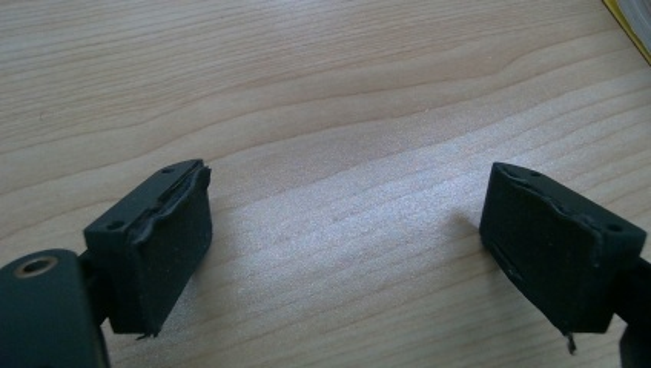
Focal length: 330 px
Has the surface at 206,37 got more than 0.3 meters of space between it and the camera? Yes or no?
No.
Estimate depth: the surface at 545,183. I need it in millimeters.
About 75 millimeters.
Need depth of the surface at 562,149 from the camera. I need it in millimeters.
About 115 millimeters.
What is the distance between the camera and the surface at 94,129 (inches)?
About 4.6 inches.
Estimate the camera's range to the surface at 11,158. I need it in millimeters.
About 110 millimeters.
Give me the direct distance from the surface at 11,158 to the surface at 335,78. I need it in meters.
About 0.114 meters.
